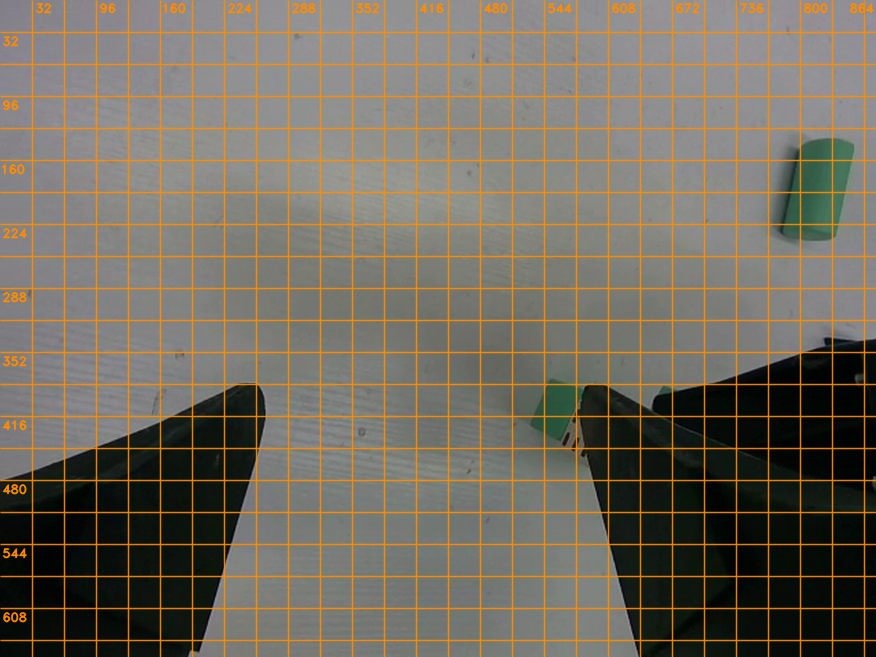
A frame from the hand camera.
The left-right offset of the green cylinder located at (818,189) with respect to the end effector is 9.7 inches to the right.
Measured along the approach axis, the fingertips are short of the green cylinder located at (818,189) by 8.2 inches.
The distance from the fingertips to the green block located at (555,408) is 6.0 inches.
